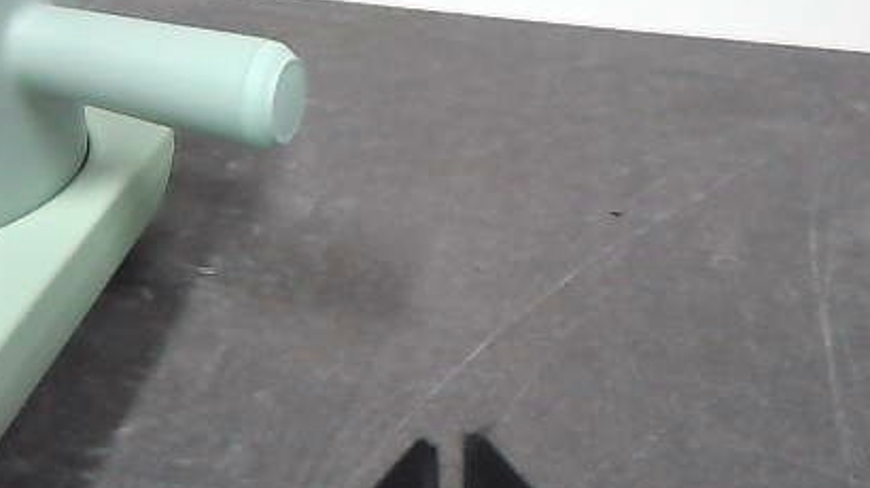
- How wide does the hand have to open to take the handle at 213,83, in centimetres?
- 2.8 cm
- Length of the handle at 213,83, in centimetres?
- 8.6 cm
